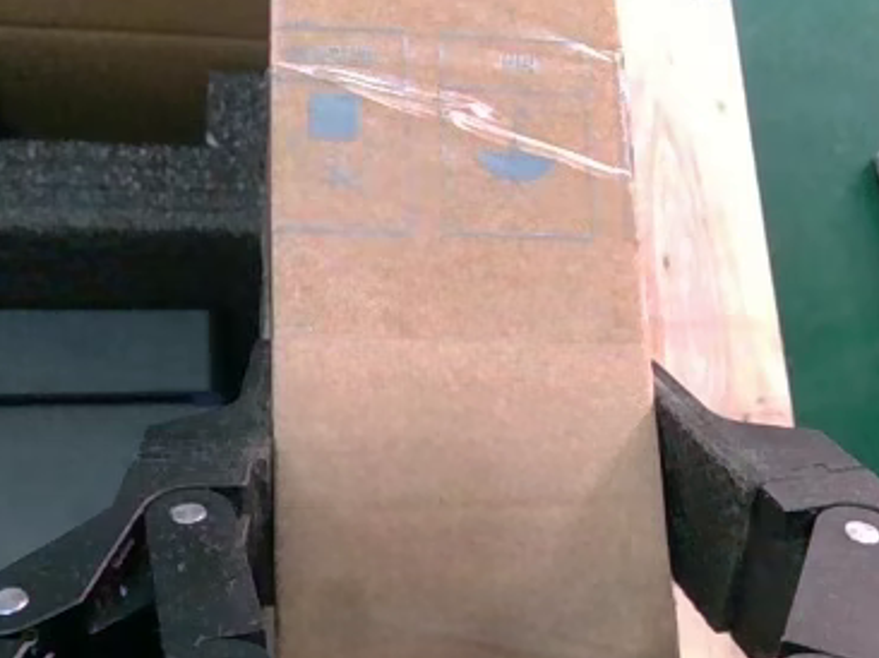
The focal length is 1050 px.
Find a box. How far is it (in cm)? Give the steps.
Location: (476, 635)
Edges: (277, 367), (644, 345)
Size in the image = sqrt((644 - 277)^2 + (367 - 345)^2) = 368 px
Real size ≈ 4.9 cm
Depth = focal length * real size / size in the image = 1050 * 4.9 / 368 = 14.0 cm
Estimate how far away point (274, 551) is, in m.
0.132
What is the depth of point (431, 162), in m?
0.143
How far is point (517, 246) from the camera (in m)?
0.143
